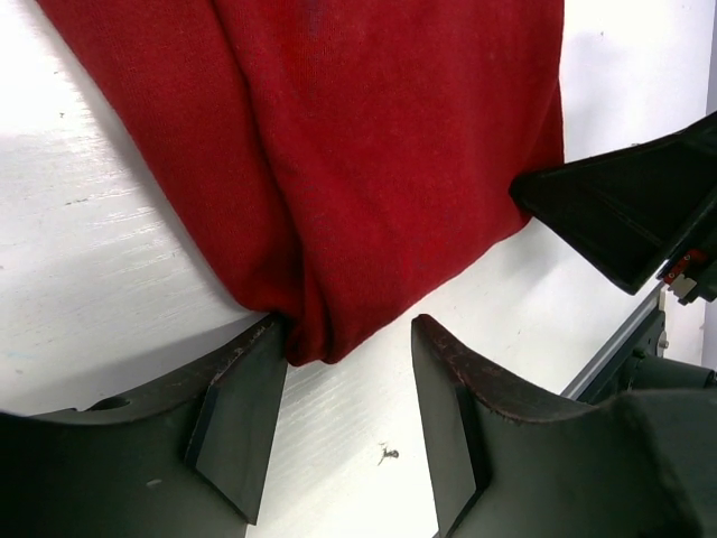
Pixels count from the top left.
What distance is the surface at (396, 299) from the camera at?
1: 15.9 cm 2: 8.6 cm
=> 1
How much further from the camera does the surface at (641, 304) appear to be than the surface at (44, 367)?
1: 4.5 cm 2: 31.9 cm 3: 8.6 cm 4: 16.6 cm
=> 2
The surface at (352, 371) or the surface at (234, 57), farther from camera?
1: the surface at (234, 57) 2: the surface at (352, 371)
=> 2
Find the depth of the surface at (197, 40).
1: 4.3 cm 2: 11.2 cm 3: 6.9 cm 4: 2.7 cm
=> 2
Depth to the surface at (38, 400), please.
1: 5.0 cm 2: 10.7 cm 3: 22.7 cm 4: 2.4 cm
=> 2
